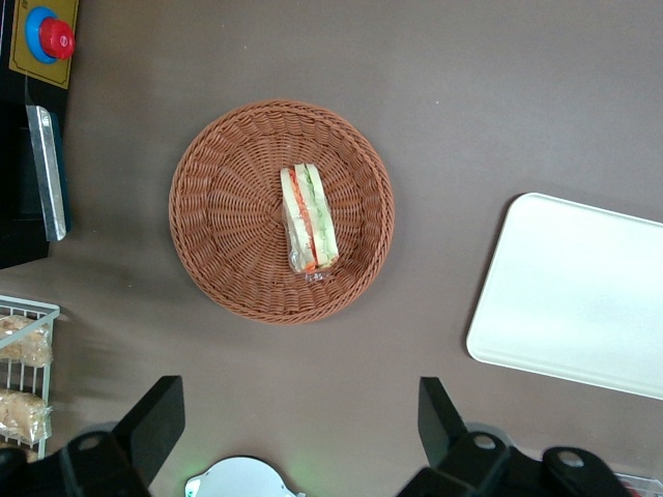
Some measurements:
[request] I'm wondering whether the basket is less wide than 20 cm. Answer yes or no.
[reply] No
